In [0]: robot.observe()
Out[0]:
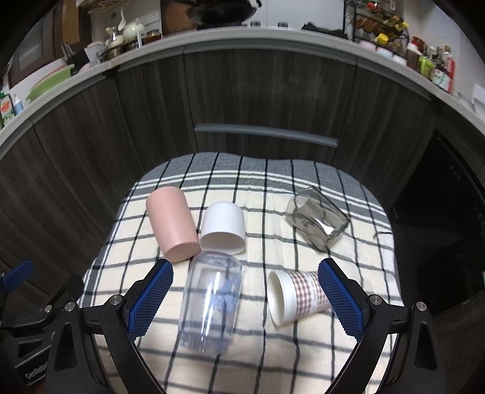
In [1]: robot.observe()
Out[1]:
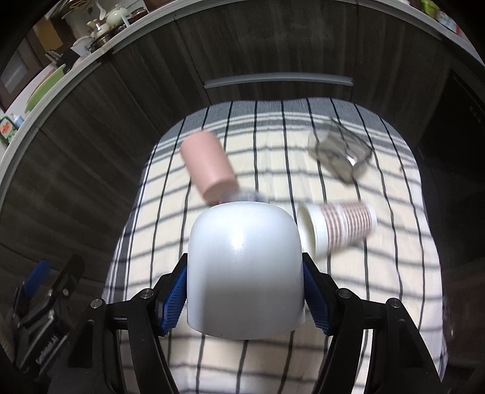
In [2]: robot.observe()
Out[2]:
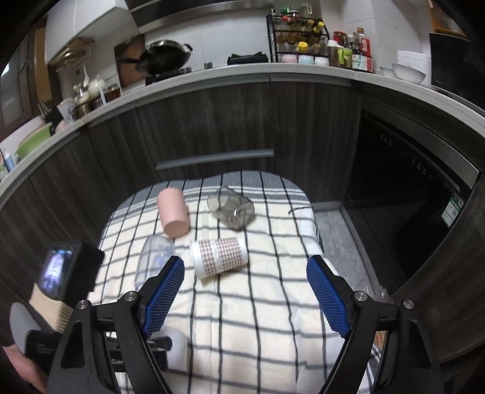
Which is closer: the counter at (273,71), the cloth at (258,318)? I'd say the cloth.
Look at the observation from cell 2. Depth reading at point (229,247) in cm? 30.8 centimetres from the camera.
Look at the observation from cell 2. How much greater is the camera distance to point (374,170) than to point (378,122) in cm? Point (374,170) sits 11.1 centimetres further back.
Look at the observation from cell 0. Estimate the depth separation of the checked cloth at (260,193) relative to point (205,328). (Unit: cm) I'd say 20.6 centimetres.
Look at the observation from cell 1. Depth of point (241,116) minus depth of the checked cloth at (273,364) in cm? Approximately 21.0 centimetres.
